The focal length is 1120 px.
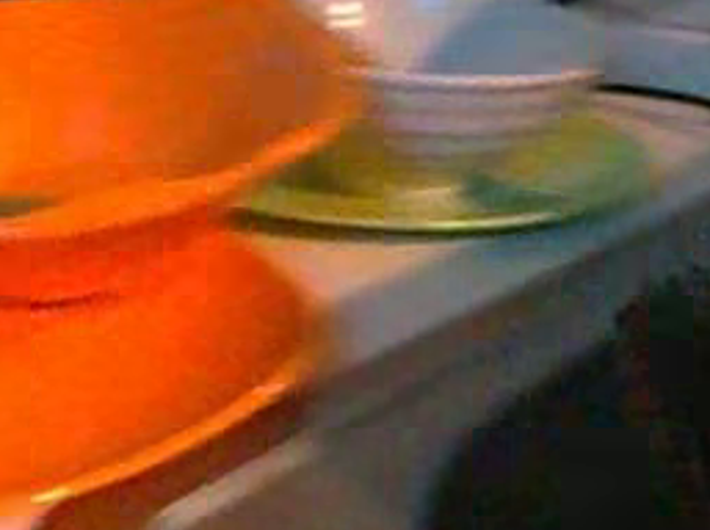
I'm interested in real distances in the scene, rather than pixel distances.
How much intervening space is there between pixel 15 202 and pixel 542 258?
0.192 m

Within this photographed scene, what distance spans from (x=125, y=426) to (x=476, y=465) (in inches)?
4.04

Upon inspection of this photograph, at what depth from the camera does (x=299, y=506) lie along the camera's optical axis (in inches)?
10.79

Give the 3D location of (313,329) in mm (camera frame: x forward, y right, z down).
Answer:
(307, -12, 17)

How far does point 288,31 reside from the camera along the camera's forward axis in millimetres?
377

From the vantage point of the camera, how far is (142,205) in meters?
0.271

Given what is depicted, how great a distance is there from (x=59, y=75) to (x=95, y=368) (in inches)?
5.60

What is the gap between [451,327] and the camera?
36.6 centimetres

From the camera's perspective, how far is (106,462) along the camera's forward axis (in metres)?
0.250

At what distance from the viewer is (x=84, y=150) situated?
1.275ft

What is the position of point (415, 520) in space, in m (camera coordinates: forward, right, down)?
(0.280, 0.014, 0.062)

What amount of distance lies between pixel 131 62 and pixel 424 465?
0.188 m

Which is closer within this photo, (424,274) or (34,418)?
(34,418)

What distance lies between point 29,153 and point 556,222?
20.6 centimetres

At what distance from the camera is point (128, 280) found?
1.071 ft

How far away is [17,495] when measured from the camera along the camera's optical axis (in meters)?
0.236

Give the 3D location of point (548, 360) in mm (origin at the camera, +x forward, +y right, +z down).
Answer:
(359, 59, 29)

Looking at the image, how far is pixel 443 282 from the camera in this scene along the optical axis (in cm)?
39.0

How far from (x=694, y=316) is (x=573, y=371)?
27.1 centimetres

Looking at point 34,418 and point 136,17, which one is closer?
point 34,418

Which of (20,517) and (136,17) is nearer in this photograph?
(20,517)
